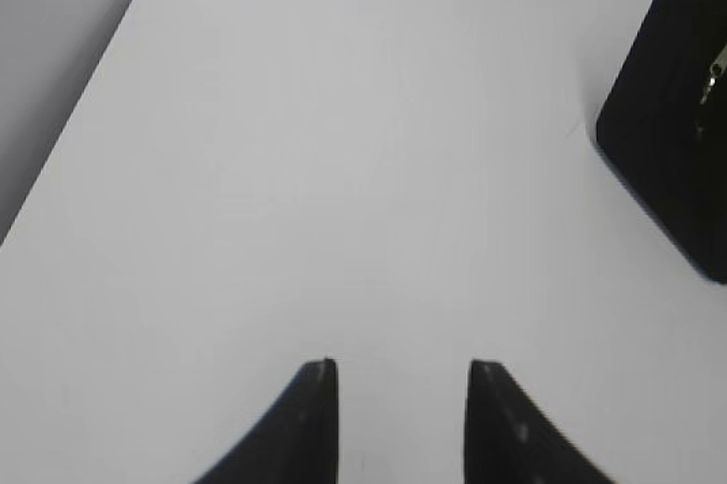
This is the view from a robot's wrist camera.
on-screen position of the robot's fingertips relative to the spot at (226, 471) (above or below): Above.
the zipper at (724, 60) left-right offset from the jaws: 7.0 in to the right.
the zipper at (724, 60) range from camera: 14.2 in.
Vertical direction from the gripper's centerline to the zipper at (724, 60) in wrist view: Up.
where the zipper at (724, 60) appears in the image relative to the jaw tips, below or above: Above.
